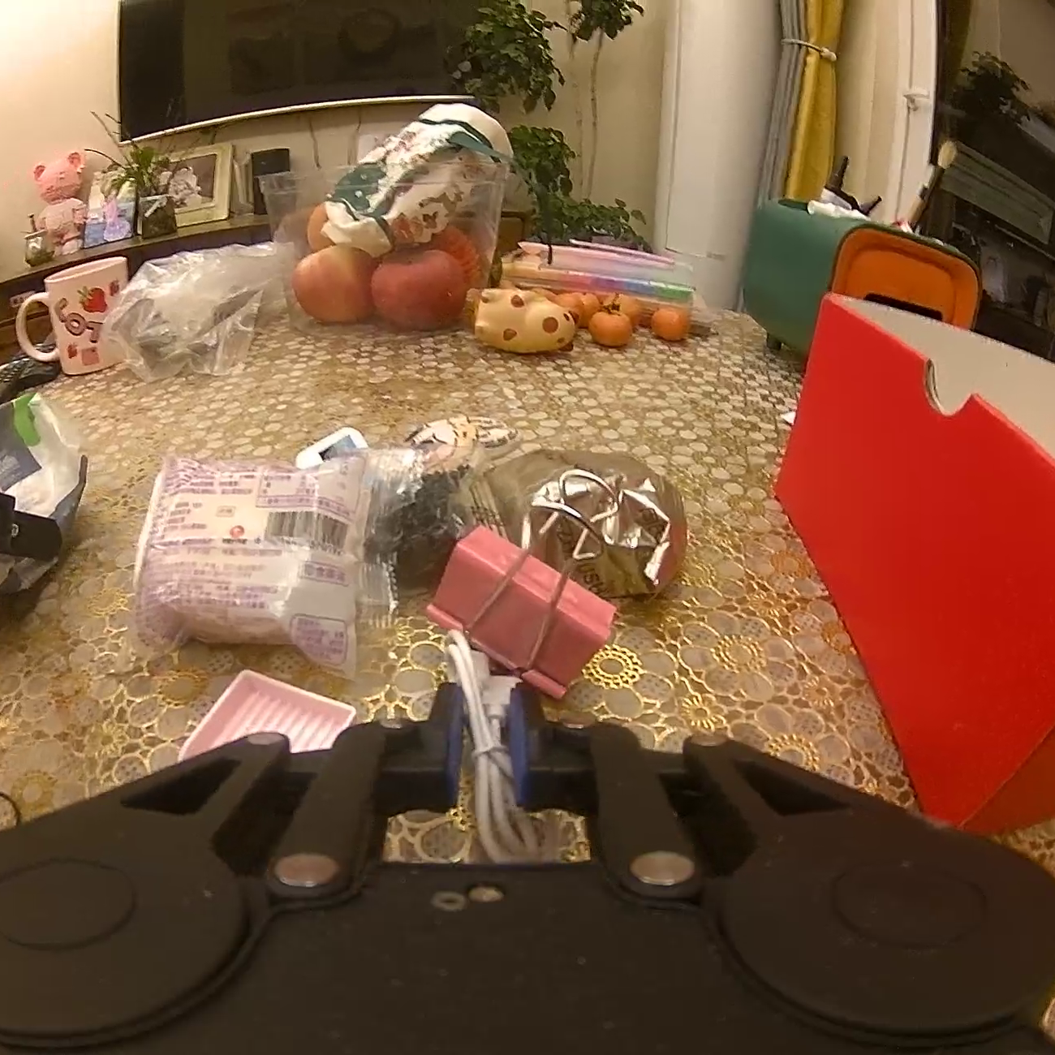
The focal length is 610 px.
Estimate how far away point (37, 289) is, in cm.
138.0
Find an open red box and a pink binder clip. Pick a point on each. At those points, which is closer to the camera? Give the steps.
Open red box: pixel (972, 585), depth: about 13.7 cm
Pink binder clip: pixel (522, 609), depth: about 17.4 cm
Comparison: 13.7 < 17.4
Closer: open red box
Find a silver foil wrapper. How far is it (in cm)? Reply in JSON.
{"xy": [599, 520], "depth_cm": 21.1}
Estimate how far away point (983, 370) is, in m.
0.237
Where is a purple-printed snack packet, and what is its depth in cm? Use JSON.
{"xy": [249, 552], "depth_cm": 18.2}
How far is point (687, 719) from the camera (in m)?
0.184
